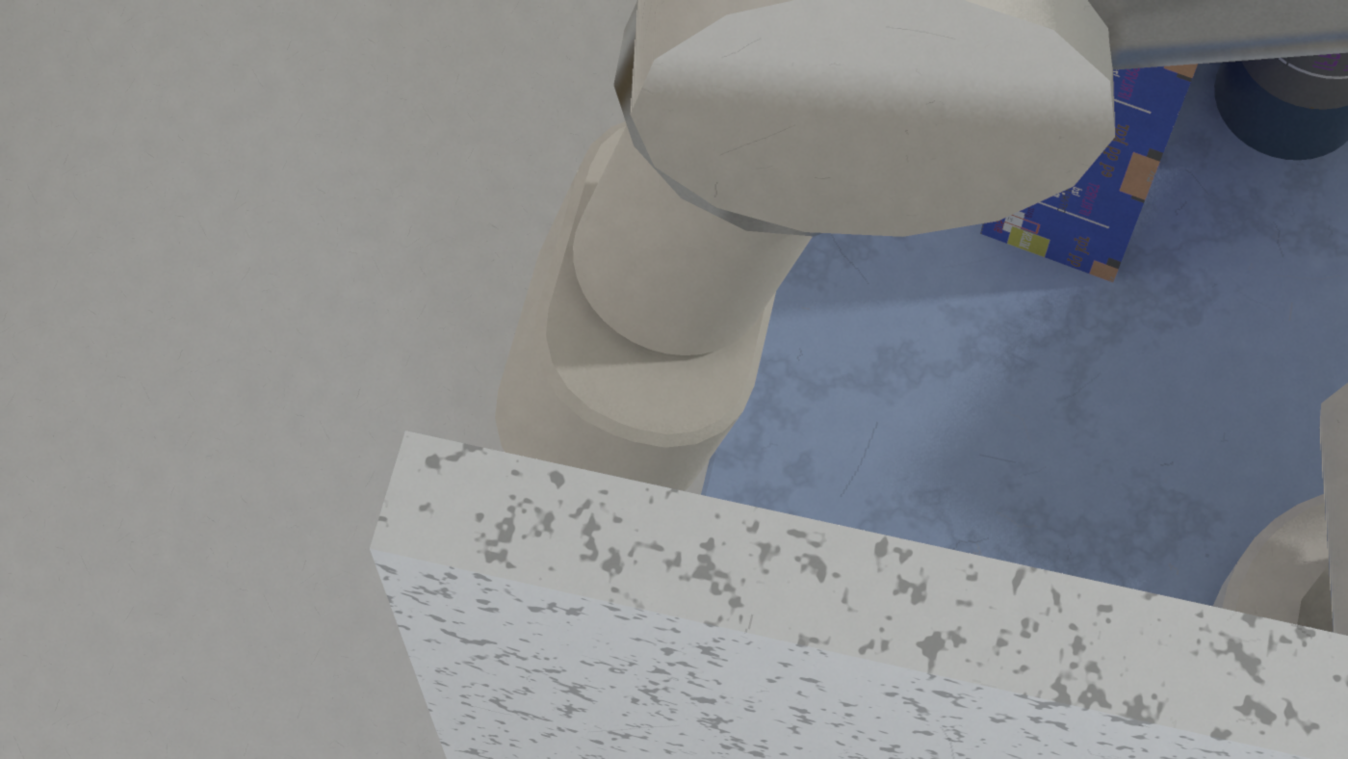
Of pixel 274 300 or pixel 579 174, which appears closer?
pixel 579 174

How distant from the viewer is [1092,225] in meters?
0.867

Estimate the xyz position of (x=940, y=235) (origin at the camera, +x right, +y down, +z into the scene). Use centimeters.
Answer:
(10.4, -5.6, 90.7)

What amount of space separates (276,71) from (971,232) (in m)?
1.186

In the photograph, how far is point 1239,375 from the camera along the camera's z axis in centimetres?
88.3

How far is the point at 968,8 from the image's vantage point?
0.402 meters

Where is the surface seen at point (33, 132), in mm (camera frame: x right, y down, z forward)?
(-543, -209, 1959)

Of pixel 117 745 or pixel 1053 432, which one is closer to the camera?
pixel 1053 432

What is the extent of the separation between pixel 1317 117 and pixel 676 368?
0.411 metres

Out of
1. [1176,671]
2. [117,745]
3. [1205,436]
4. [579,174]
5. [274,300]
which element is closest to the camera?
[1176,671]

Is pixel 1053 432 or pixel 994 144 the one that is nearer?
pixel 994 144

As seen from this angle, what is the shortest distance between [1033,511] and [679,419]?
0.323m

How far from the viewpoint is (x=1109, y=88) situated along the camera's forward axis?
424 mm

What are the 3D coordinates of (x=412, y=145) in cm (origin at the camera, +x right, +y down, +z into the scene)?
(-22.1, -19.7, 195.3)

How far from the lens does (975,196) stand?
46.4 centimetres

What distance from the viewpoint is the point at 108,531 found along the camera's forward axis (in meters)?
1.814

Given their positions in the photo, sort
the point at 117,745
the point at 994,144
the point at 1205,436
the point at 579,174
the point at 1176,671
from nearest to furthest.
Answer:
the point at 1176,671, the point at 994,144, the point at 579,174, the point at 1205,436, the point at 117,745

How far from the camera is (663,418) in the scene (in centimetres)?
56.8

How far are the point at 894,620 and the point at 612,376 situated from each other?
23.0cm

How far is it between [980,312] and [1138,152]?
10.8cm

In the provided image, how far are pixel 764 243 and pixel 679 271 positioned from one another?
2.4cm

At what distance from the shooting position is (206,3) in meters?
2.011

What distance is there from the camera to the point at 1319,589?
0.781 m
